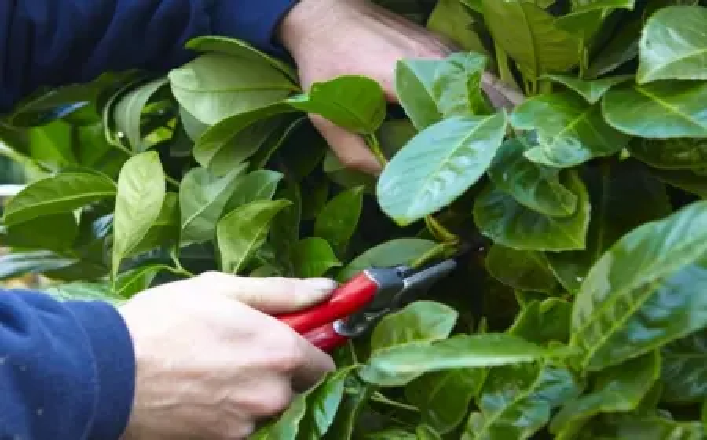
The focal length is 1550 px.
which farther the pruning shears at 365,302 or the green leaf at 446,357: the pruning shears
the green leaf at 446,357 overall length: 11.6 cm
